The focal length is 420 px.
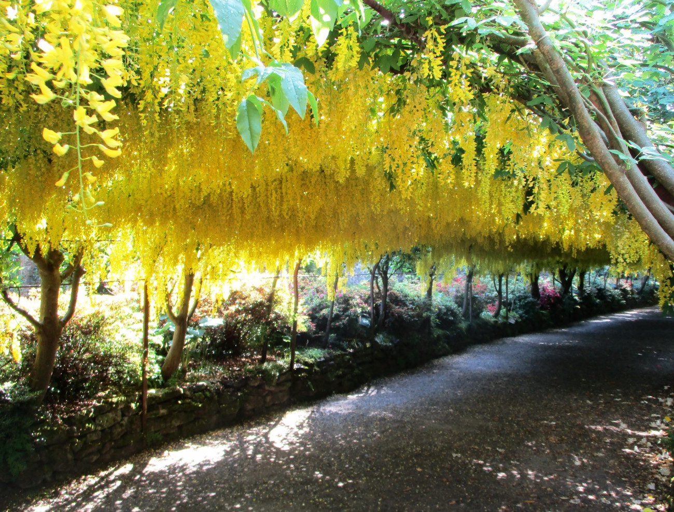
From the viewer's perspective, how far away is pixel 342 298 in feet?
23.9

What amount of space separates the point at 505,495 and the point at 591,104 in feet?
8.93

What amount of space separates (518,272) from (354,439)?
8504mm

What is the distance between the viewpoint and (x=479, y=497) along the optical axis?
2926mm

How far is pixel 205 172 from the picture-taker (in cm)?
217

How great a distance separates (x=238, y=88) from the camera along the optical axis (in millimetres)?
1066

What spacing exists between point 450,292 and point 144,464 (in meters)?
8.60

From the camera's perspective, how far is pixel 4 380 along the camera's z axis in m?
3.43

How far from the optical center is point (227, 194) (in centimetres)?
288

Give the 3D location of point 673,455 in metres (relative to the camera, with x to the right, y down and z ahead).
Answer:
(2.65, 1.57, 3.31)

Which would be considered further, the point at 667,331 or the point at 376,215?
the point at 667,331

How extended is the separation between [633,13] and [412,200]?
188 cm

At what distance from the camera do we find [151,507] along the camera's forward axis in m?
2.86

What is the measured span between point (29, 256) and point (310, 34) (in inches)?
122

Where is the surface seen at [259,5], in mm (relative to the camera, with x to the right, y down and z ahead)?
(-237, -767, 1291)

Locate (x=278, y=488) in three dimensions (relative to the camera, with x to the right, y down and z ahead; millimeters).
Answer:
(-426, 1702, 3080)

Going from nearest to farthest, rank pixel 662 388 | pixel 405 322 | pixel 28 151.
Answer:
pixel 28 151
pixel 662 388
pixel 405 322

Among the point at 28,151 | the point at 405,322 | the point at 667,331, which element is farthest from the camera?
the point at 667,331

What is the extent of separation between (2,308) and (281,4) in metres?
4.65

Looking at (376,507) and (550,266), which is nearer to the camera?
(376,507)

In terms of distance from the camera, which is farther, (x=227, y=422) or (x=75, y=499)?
(x=227, y=422)

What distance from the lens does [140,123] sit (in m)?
1.94

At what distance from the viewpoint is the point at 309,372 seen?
5.48 metres
